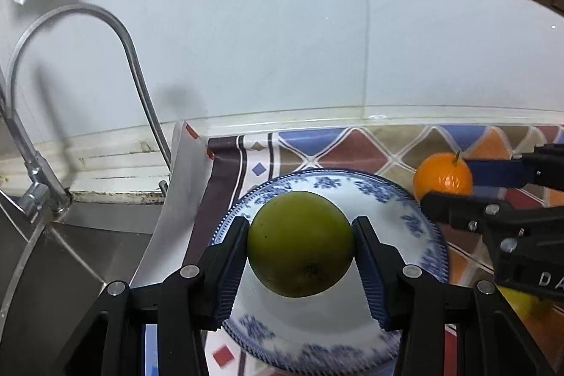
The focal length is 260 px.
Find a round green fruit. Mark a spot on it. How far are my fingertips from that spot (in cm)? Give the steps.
Where the fingertips would meet: pixel (299, 223), depth ≈ 13.1 cm
Round green fruit: pixel (300, 243), depth ≈ 9.4 cm
Forward = object depth − fingertip depth = 9.4 − 13.1 = -3.7 cm
Right of the fingertips ≈ 0.0 cm
Down from the fingertips ≈ -0.2 cm
Total distance = √(forward² + right² + down²) = √((-3.7)² + 0.0² + (-0.2)²) = 3.7 cm
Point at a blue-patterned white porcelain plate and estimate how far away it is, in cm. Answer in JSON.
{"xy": [392, 207], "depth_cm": 25.3}
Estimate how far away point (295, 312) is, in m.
0.180
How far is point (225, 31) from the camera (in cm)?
25.7
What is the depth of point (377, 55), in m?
0.280
